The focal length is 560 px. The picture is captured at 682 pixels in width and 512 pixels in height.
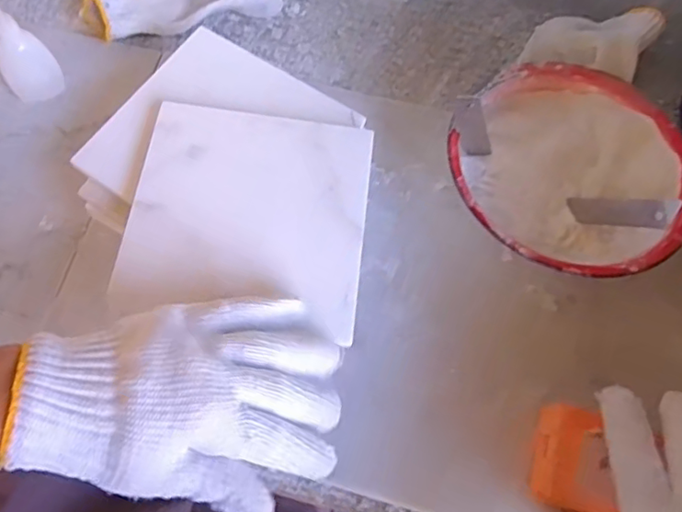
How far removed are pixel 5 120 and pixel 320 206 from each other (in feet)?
0.903

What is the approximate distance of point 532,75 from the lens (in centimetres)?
45.1

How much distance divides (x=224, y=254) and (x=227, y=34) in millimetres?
251

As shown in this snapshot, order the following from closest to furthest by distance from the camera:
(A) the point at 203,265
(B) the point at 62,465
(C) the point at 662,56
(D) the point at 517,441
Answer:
(B) the point at 62,465 → (A) the point at 203,265 → (D) the point at 517,441 → (C) the point at 662,56

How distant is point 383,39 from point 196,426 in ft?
1.301

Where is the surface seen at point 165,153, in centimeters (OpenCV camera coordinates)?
(-11.9, -7.0, 36.3)

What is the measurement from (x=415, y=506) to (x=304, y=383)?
13.2cm

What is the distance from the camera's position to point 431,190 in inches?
17.83

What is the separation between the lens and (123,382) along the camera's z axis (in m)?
0.247

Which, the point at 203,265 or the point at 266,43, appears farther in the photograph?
the point at 266,43

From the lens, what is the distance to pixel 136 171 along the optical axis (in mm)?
357

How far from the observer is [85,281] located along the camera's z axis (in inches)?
15.07

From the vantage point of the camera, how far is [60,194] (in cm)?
40.5

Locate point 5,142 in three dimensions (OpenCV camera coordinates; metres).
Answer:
(-0.271, -0.092, 0.413)

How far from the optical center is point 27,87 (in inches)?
16.04

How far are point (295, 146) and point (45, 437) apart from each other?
234 mm

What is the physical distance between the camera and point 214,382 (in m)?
0.261

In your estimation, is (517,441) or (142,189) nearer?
(142,189)

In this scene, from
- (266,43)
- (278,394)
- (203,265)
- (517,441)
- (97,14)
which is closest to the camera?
(278,394)

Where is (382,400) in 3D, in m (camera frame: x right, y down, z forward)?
(0.026, 0.098, 0.399)

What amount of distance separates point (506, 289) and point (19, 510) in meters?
0.399

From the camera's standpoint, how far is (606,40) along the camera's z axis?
45.7 centimetres

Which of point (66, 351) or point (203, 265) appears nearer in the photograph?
point (66, 351)
